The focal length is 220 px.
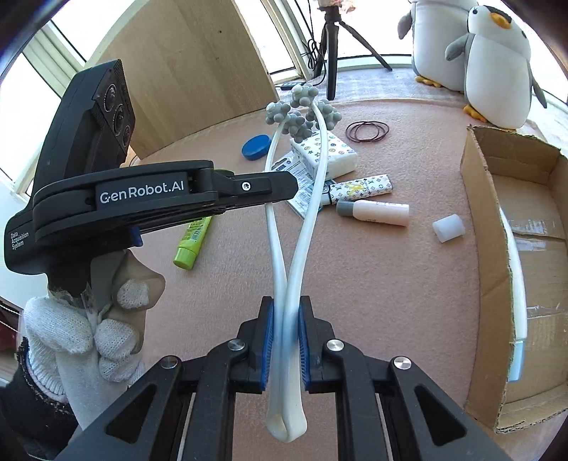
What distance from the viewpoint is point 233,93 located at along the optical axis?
1.226 feet

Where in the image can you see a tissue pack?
(333, 154)

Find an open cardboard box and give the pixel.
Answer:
(483, 220)

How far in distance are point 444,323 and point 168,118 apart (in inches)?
26.59

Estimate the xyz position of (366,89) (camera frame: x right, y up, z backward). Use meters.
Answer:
(0.151, 0.290, -0.308)

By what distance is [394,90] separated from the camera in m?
0.282

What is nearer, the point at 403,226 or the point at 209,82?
the point at 403,226

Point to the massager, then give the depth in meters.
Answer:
(302, 248), 0.122 meters

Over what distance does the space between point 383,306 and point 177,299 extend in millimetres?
238

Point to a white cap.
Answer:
(449,229)

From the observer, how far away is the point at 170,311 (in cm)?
24.9

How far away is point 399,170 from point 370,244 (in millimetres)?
99

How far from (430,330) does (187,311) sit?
25.5 centimetres

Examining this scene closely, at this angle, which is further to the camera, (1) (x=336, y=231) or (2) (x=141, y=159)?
(2) (x=141, y=159)

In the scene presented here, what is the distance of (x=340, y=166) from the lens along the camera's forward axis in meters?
0.222

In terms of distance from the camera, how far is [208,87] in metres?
0.366

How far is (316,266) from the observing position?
202mm

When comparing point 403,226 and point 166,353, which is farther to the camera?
point 166,353

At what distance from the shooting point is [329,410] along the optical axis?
0.459 ft

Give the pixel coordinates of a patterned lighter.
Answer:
(362, 187)

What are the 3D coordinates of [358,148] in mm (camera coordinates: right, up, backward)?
(93, 125, -247)

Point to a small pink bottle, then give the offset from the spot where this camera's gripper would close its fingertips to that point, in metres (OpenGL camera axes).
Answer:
(376, 212), offset (0.082, 0.067, -0.057)

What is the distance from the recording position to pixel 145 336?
24.9cm
